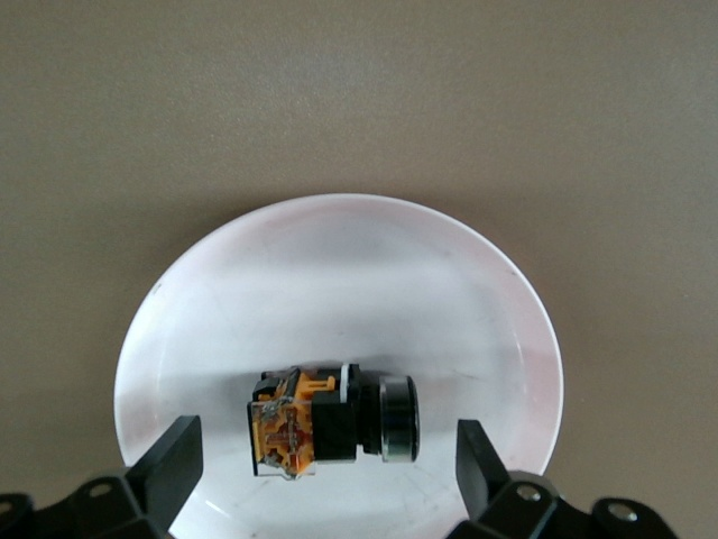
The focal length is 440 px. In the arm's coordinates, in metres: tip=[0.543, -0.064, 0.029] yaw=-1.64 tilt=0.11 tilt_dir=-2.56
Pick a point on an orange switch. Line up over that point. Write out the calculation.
Orange switch: pixel (331, 427)
Spot straight below the gripper: (333, 423)
Gap right in the picture ≈ -0.001 m
Gap up in the picture ≈ -0.001 m
Picture right, in the arm's axes = (cos(yaw), sin(yaw)) = (cos(-1.64), sin(-1.64)) = (-0.069, -0.998)
Picture up, in the arm's axes = (-sin(yaw), cos(yaw)) = (0.998, -0.069)
Move = gap right × picture right + gap up × picture up = -0.001 × (-0.069, -0.998) + (-0.001) × (0.998, -0.069) = (-0.001, 0.001) m
New position = tip + move = (0.543, -0.064) + (-0.001, 0.001) = (0.542, -0.063) m
Distance to move = √((-0.001)² + 0.001²) = 0.001 m
Lined up to begin with (within 0.02 m)? 0.001 < 0.02, so yes
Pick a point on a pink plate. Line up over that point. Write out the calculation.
Pink plate: pixel (338, 282)
Spot straight below the gripper: (333, 423)
Gap right in the picture ≈ 0.004 m
Gap up in the picture ≈ 0.050 m
Picture right, in the arm's axes = (cos(yaw), sin(yaw)) = (cos(-1.64), sin(-1.64)) = (-0.069, -0.998)
Picture up, in the arm's axes = (-sin(yaw), cos(yaw)) = (0.998, -0.069)
Move = gap right × picture right + gap up × picture up = 0.004 × (-0.069, -0.998) + 0.050 × (0.998, -0.069) = (0.050, -0.007) m
New position = tip + move = (0.543, -0.064) + (0.050, -0.007) = (0.593, -0.071) m
Distance to move = √(0.050² + (-0.007)²) = 0.050 m
Lined up to begin with (within 0.02 m)? 0.050 ≥ 0.02, so no
